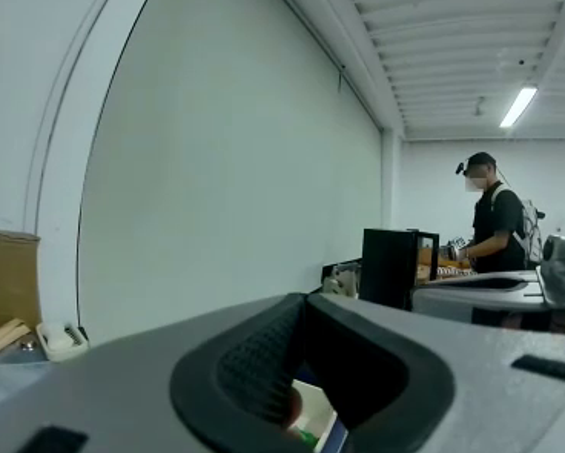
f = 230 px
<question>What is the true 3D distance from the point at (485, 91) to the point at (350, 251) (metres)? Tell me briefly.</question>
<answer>From the point at (485, 91) to the point at (350, 251) it is 3.02m.</answer>
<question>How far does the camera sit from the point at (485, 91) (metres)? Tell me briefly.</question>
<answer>The range from the camera to the point at (485, 91) is 2.19m.</answer>
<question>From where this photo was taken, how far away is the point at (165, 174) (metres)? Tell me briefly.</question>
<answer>In camera coordinates, the point at (165, 174) has a depth of 0.81m.</answer>
